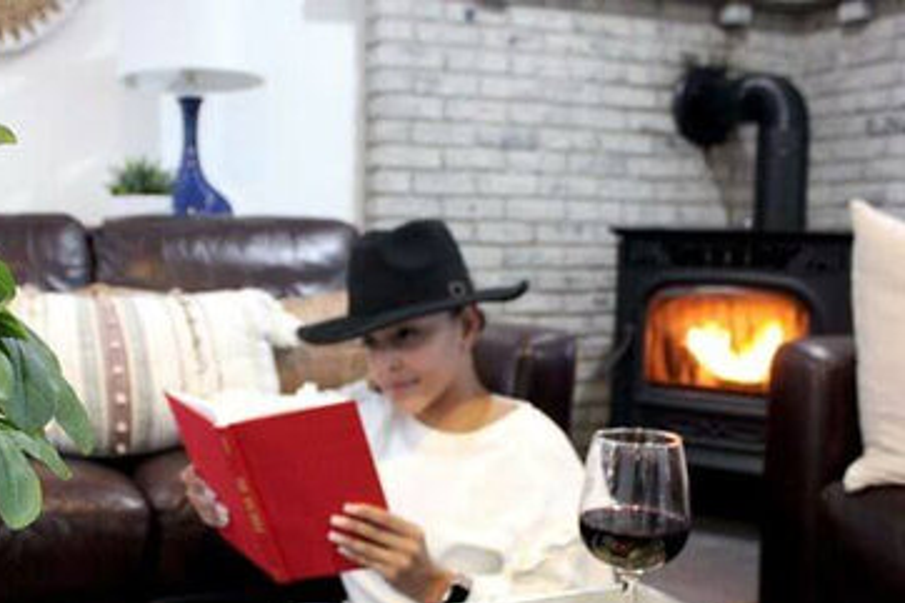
### how far away is the black fedora hat at 403,281 from the camera in this shot
Report lengths in feet. Digits only.
7.4

### Could you tell me whether the red book at 283,481 would fit into a gap 2 ft wide? (Y/N)
Y

### What's the end-to-end length of the black fedora hat at 403,281, in feet? Digits only.
1.0

### Does the stove pipe at 776,138 or the red book at 283,481 sit farther from the camera?
stove pipe

